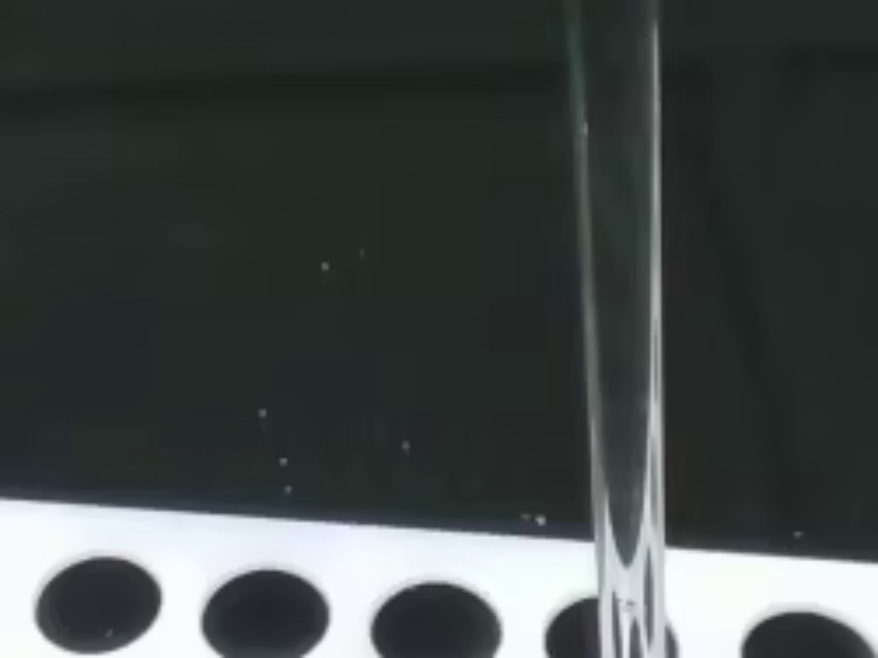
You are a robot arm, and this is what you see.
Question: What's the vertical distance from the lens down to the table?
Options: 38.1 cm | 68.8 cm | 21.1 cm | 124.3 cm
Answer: 38.1 cm

